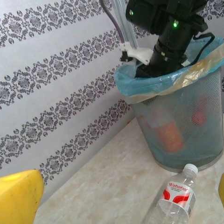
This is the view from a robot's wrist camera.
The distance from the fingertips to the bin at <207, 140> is 15.4 inches.
